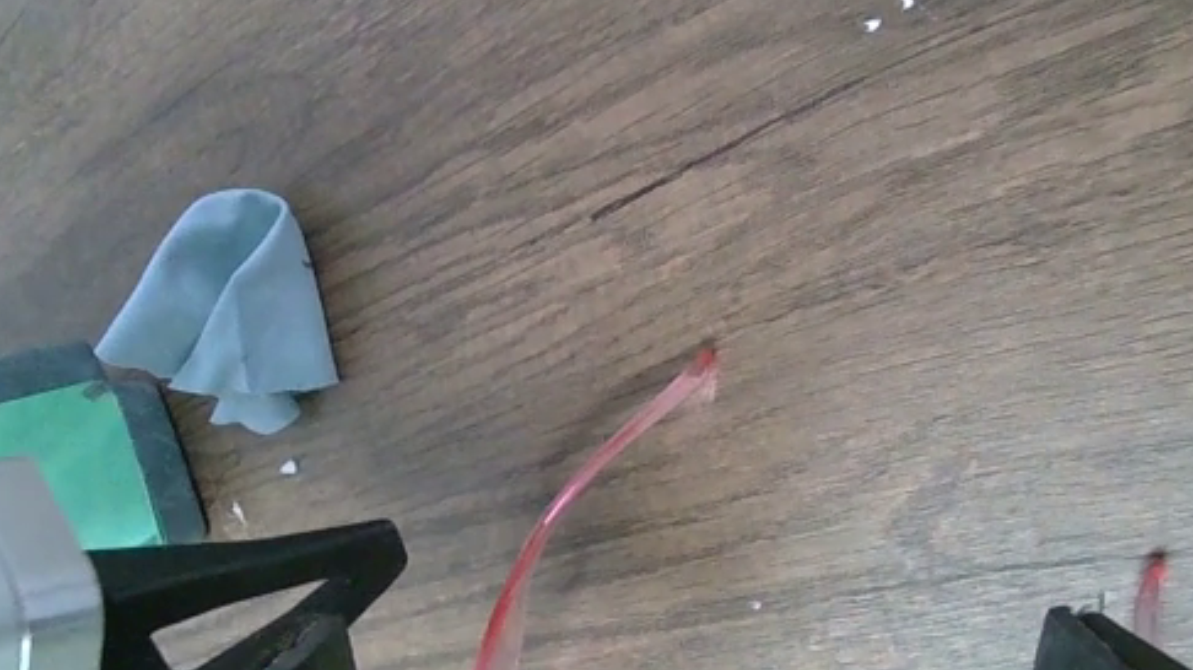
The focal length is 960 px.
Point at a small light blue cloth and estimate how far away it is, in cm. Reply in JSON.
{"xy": [222, 317], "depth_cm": 28.0}
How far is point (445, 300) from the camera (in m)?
0.269
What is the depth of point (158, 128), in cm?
33.3
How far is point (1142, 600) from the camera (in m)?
0.181
